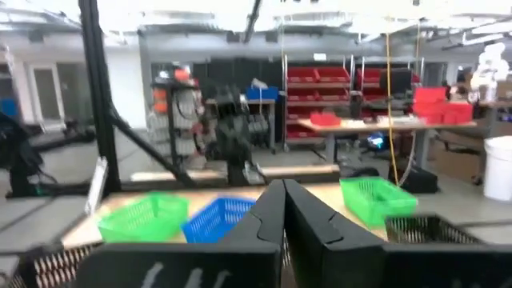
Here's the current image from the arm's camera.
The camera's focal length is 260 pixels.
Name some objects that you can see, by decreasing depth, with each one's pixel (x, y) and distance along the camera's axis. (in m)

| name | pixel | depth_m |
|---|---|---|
| metal shelving rack | [348, 66] | 4.709 |
| red storage bin | [294, 113] | 4.701 |
| red storage bin | [294, 94] | 4.652 |
| red storage bin | [330, 94] | 4.628 |
| blue storage bin | [271, 93] | 4.590 |
| red storage bin | [326, 74] | 4.587 |
| red storage bin | [295, 74] | 4.564 |
| computer monitor | [401, 78] | 3.916 |
| wooden workbench | [330, 133] | 2.993 |
| red storage bin | [421, 94] | 2.862 |
| red storage bin | [455, 114] | 2.729 |
| red storage bin | [323, 119] | 2.694 |
| green plastic basket | [372, 200] | 0.669 |
| green plastic basket | [158, 217] | 0.589 |
| wooden workbench | [86, 232] | 0.538 |
| blue plastic basket | [212, 223] | 0.536 |
| black plastic basket | [414, 229] | 0.482 |
| black plastic basket | [55, 266] | 0.384 |

